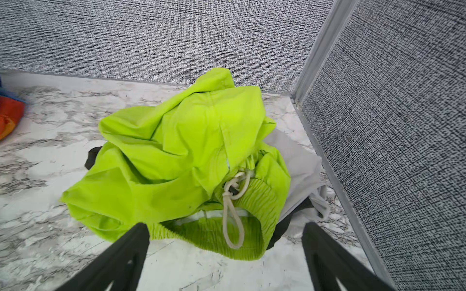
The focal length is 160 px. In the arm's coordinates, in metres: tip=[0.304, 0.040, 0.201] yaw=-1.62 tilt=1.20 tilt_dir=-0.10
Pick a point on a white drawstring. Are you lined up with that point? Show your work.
White drawstring: pixel (234, 216)
Where the gripper would land, going straight down: (208, 271)
Offset right in the picture ~ 0.025 m
Offset up in the picture ~ 0.042 m
Picture right, in the arm's axes = (cos(yaw), sin(yaw)) = (cos(-1.62), sin(-1.62)) = (-0.049, -0.999)
Picture up, in the arm's axes = (-sin(yaw), cos(yaw)) = (0.999, -0.049)
Move = offset right * picture right + offset up * picture up = 0.025 * (-0.049, -0.999) + 0.042 * (0.999, -0.049) = (0.041, -0.027) m
New position = tip + move = (0.304, 0.040) + (0.041, -0.027) = (0.345, 0.013) m
Length of the move = sqrt(0.041**2 + (-0.027)**2) = 0.049 m
Lined up (within 0.02 m)? 0.049 >= 0.02, so no
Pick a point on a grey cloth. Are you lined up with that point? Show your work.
Grey cloth: pixel (300, 171)
Where the gripper would land, going straight down: (208, 271)
Offset right in the picture ~ 0.145 m
Offset up in the picture ~ 0.120 m
Picture right, in the arm's axes = (cos(yaw), sin(yaw)) = (cos(-1.62), sin(-1.62)) = (-0.049, -0.999)
Picture up, in the arm's axes = (-sin(yaw), cos(yaw)) = (0.999, -0.049)
Move = offset right * picture right + offset up * picture up = 0.145 * (-0.049, -0.999) + 0.120 * (0.999, -0.049) = (0.113, -0.151) m
New position = tip + move = (0.304, 0.040) + (0.113, -0.151) = (0.417, -0.111) m
Length of the move = sqrt(0.113**2 + (-0.151)**2) = 0.189 m
Lined up (within 0.02 m)? 0.189 >= 0.02, so no
